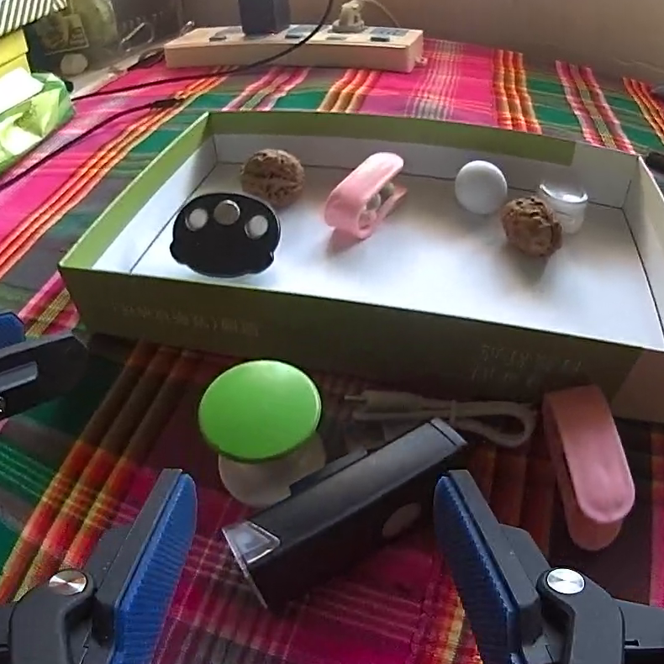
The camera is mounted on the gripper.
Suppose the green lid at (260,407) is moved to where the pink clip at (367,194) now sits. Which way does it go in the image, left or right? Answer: right
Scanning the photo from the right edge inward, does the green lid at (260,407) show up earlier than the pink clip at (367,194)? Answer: no
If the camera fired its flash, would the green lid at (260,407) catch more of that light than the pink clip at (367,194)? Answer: yes
